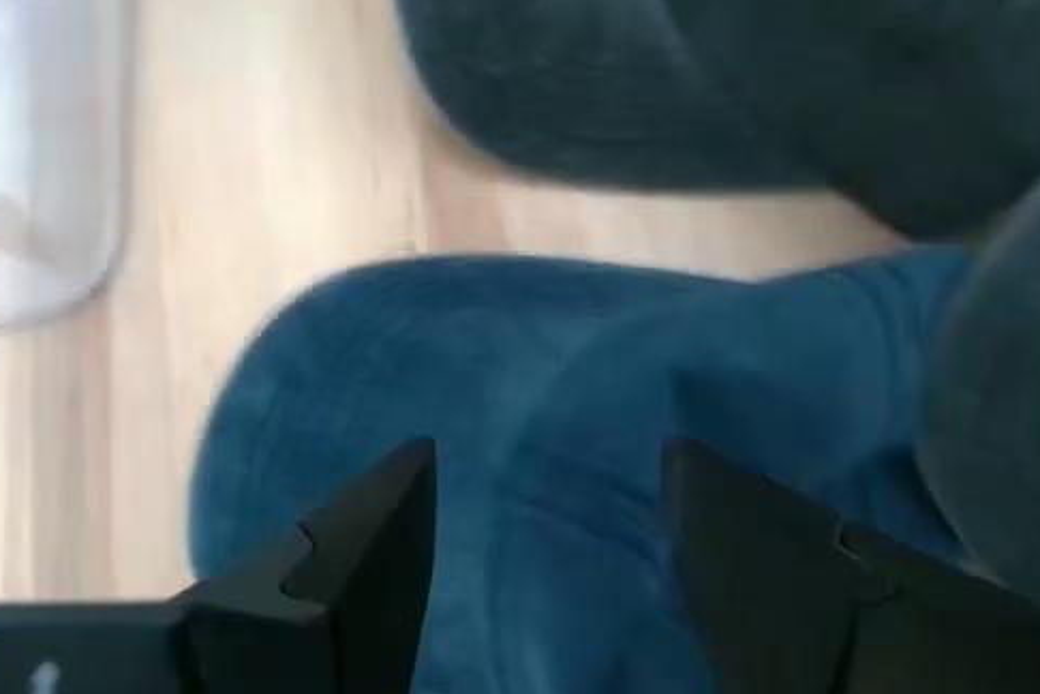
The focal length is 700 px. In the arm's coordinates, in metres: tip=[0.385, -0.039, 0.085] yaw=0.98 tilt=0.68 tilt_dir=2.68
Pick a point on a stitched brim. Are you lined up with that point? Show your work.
Stitched brim: pixel (566, 84)
Spot straight below the gripper: (558, 501)
Error right in the image: about 0.006 m
Error up in the image: about 0.126 m
Image right, in the arm's axes = (cos(yaw), sin(yaw)) = (cos(0.98), sin(0.98)) = (0.557, 0.830)
Image up, in the arm's axes = (-sin(yaw), cos(yaw)) = (-0.830, 0.557)
Move = error right * image right + error up * image up = 0.006 * (0.557, 0.830) + 0.126 * (-0.830, 0.557) = (-0.101, 0.075) m
New position = tip + move = (0.385, -0.039) + (-0.101, 0.075) = (0.284, 0.036) m
Distance to move = sqrt((-0.101)^2 + 0.075^2) = 0.126 m
Lined up (within 0.02 m)? 0.126 >= 0.02, so no
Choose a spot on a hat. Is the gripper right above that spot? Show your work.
Hat: pixel (895, 80)
Spot straight below the gripper: (558, 501)
Error right in the image: about 0.090 m
Error up in the image: about 0.106 m
Image right, in the arm's axes = (cos(yaw), sin(yaw)) = (cos(0.98), sin(0.98)) = (0.557, 0.830)
Image up, in the arm's axes = (-sin(yaw), cos(yaw)) = (-0.830, 0.557)
Move = error right * image right + error up * image up = 0.090 * (0.557, 0.830) + 0.106 * (-0.830, 0.557) = (-0.038, 0.134) m
New position = tip + move = (0.385, -0.039) + (-0.038, 0.134) = (0.347, 0.095) m
Distance to move = sqrt((-0.038)^2 + 0.134^2) = 0.139 m
Lined up (within 0.02 m)? 0.139 >= 0.02, so no
